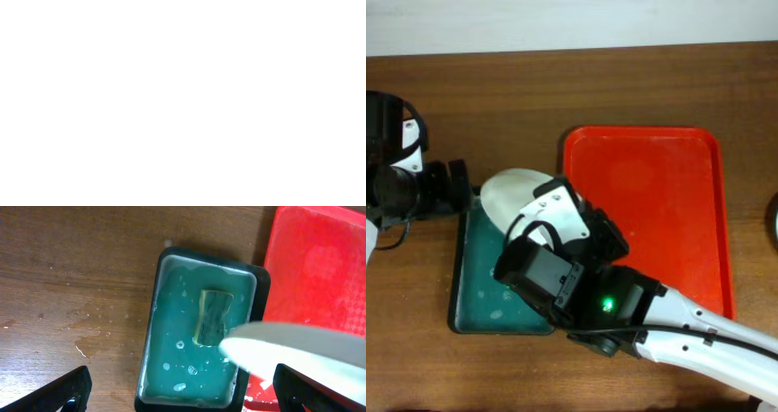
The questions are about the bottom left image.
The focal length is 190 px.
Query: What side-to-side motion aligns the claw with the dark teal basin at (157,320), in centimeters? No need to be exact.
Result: 4 cm to the left.
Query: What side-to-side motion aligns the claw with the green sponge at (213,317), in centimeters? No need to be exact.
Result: 5 cm to the right.
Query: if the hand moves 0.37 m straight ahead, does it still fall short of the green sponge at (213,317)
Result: No.
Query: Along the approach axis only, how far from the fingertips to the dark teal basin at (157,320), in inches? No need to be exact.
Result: Approx. 8 in.
